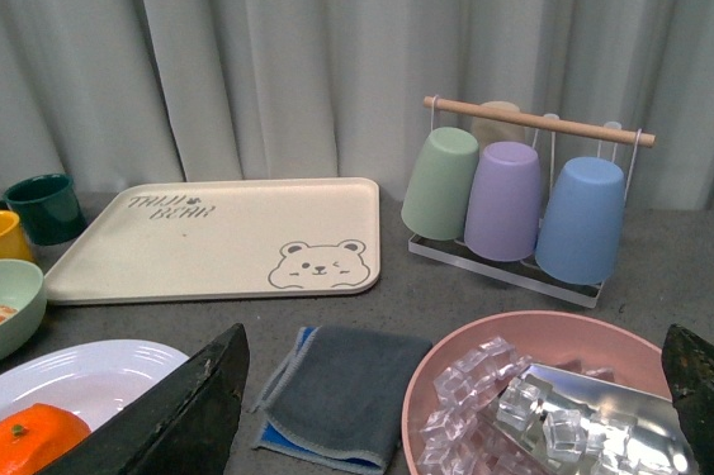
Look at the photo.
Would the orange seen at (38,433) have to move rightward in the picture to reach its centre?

Yes

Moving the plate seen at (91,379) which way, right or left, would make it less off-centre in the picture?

Right

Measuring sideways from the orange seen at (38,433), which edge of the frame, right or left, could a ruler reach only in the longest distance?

Right

